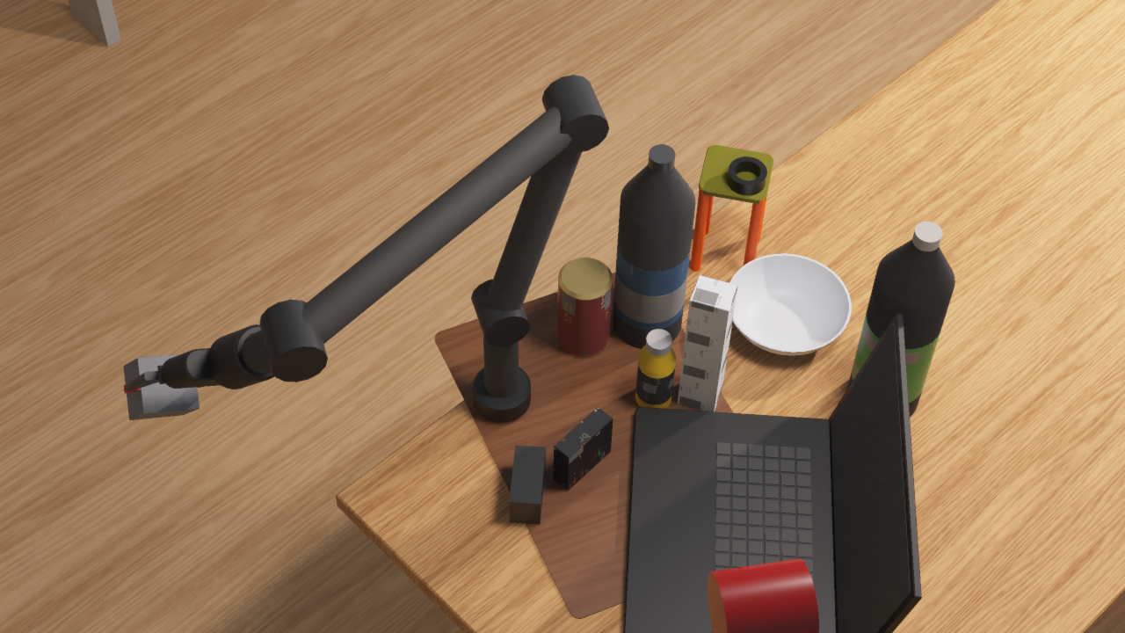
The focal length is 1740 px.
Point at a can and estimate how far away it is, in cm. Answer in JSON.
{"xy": [584, 306], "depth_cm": 208.8}
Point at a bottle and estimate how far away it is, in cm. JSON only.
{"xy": [653, 250], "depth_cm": 202.7}
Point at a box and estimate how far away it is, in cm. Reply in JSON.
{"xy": [583, 448], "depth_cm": 201.2}
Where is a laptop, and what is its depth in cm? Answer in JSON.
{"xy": [779, 504], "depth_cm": 203.2}
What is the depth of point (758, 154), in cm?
217.5
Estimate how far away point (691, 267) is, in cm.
226.1
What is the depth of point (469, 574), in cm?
198.4
